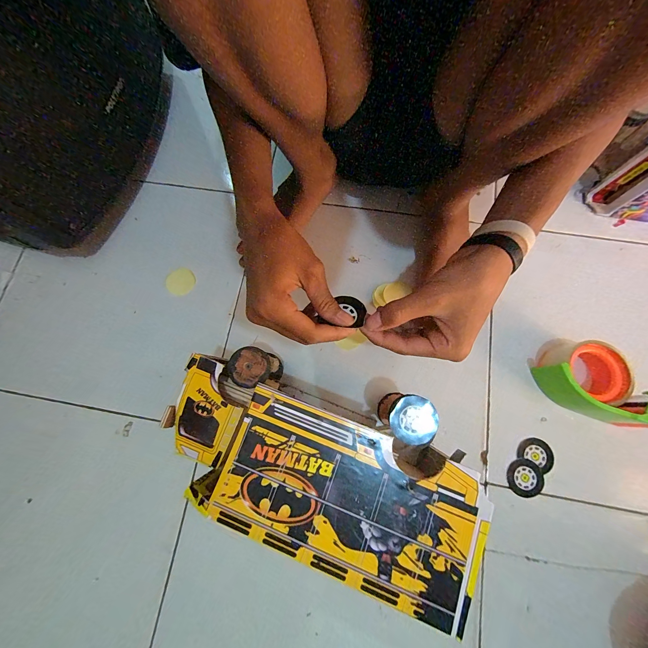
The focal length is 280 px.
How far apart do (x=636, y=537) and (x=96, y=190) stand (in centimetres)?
91.9

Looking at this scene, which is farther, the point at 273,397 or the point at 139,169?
the point at 139,169

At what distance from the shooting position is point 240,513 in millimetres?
270

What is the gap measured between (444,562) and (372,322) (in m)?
0.225

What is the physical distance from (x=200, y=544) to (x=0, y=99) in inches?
21.61

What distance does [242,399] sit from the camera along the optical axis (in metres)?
0.334

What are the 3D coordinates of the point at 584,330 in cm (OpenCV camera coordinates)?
(40.7, 1.0, 43.9)

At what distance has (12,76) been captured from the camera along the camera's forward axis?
0.932ft

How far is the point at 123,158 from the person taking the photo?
46.7 cm

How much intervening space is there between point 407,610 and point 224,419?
239 mm

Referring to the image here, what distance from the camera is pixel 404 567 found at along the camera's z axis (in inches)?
9.97

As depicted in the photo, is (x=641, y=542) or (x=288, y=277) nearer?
(x=288, y=277)

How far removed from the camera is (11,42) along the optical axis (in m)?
0.280

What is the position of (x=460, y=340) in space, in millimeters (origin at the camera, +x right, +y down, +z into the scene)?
(118, 15, 243)

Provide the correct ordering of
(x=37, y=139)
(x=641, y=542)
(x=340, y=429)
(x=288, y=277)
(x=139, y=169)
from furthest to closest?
(x=139, y=169)
(x=641, y=542)
(x=37, y=139)
(x=340, y=429)
(x=288, y=277)

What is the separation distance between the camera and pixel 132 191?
1.645 feet

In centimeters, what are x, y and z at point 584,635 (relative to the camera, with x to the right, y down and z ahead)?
(31.1, 37.3, 33.6)

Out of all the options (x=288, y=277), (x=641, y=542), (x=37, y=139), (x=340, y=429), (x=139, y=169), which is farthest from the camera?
(x=139, y=169)

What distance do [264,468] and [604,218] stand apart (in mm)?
644

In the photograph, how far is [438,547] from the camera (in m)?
0.256

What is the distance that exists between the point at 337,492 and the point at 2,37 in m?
0.543

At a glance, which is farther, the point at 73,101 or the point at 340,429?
the point at 73,101

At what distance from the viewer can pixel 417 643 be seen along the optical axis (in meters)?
0.345
